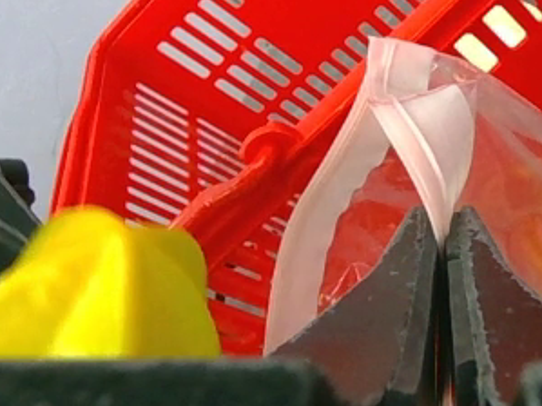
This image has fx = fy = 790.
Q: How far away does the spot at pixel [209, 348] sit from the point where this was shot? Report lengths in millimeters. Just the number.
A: 163
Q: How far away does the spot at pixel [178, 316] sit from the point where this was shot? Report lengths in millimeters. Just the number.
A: 159
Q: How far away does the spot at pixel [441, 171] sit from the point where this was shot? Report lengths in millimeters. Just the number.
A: 129
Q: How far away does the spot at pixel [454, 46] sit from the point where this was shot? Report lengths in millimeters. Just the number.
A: 284
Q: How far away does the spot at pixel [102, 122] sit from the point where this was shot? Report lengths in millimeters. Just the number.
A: 497
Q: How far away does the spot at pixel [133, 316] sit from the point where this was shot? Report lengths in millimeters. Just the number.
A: 150
